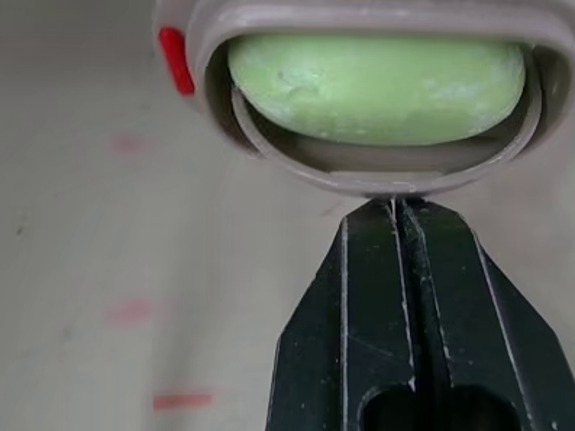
the spot at column 123, row 363 distance from the spot at column 180, row 281 (inches): 0.7
the spot at column 478, row 41 distance from the spot at column 509, row 51 (inches): 0.2
the spot at column 57, row 378 distance from the spot at column 553, row 100 (inches): 3.9
the spot at column 249, row 261 or the spot at column 553, row 100 in front: spot at column 553, row 100
more remote of the spot at column 57, row 378 and the spot at column 478, row 41: spot at column 57, row 378
depth at the spot at column 180, row 281 (inches): 4.5
the spot at column 123, row 363 camera depth (inches): 4.3
viewer distance to the spot at column 509, row 51 (inches): 2.9
